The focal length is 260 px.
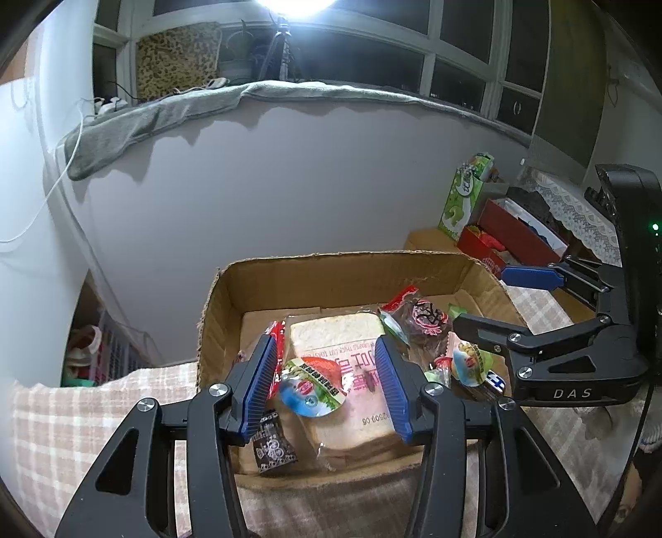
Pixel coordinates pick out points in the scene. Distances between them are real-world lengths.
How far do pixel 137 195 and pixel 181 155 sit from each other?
13.0cm

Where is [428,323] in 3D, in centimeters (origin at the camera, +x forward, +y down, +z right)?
(20.6, 4.1, 8.8)

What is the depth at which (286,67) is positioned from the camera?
81.8 centimetres

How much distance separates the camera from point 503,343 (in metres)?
0.109

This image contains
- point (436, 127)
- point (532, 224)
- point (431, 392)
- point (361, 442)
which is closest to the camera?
point (431, 392)

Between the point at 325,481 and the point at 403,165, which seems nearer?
the point at 325,481

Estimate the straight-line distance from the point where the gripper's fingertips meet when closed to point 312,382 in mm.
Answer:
28

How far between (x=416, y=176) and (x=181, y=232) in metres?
0.637

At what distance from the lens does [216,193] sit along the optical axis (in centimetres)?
48.8

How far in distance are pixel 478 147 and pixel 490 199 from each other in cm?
19.0

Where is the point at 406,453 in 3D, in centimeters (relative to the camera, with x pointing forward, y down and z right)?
(14.5, 12.9, 5.8)

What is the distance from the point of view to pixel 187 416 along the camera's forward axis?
6.7 cm

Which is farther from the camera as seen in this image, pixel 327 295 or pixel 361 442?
pixel 327 295

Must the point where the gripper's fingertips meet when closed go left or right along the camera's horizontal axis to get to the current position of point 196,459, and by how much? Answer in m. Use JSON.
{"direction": "left", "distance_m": 0.034}

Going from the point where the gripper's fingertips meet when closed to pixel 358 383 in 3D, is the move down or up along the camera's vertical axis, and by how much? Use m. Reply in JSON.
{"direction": "down", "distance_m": 0.038}

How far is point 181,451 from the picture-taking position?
140 millimetres

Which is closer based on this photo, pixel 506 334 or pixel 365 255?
pixel 506 334

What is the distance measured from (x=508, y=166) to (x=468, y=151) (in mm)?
321

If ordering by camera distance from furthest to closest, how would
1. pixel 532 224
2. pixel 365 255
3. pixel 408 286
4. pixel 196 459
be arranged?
pixel 532 224, pixel 408 286, pixel 365 255, pixel 196 459

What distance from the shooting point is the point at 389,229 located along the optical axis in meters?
0.765

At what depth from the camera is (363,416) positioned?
14.6 cm

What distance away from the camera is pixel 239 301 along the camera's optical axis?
0.226 meters

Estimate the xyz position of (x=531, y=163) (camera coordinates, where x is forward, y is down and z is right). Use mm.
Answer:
(766, -492, 901)

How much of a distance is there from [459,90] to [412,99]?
1311mm

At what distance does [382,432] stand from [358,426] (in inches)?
0.66

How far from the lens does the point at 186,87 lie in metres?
0.703

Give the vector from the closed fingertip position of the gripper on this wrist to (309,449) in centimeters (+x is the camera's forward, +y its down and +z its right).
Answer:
(2.0, 8.8, -1.2)
